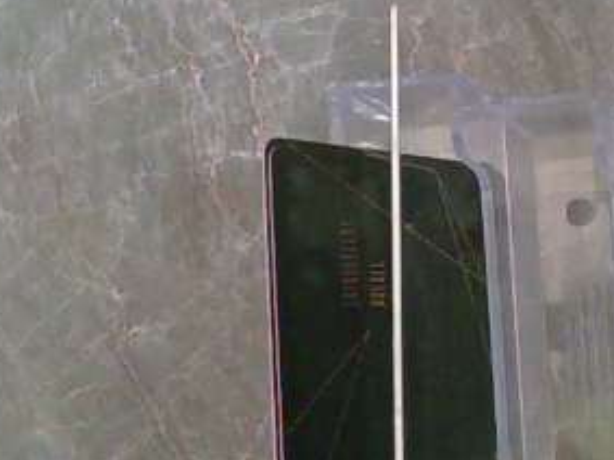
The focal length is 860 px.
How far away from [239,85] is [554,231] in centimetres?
10.6

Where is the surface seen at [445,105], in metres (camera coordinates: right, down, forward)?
(0.041, -0.036, 0.247)

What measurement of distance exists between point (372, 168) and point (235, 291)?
0.122m

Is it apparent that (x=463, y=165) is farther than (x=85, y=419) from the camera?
No

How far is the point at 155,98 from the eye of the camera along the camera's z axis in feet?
0.910

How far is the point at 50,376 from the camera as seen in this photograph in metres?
0.279

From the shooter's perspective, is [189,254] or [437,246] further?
[189,254]

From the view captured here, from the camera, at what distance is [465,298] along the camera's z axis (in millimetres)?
155

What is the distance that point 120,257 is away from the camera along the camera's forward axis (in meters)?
0.275

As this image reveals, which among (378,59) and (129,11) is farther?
(129,11)

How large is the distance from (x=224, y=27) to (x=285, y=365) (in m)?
0.163

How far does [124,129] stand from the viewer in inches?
11.01

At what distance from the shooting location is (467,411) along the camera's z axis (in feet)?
0.500

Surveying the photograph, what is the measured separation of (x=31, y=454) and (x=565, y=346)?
0.170m

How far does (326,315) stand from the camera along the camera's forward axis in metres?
0.139

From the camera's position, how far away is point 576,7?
0.237m

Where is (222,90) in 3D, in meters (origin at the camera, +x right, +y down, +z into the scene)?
(-0.025, -0.043, 0.270)

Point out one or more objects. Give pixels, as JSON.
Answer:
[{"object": "thin card", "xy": [400, 285]}]
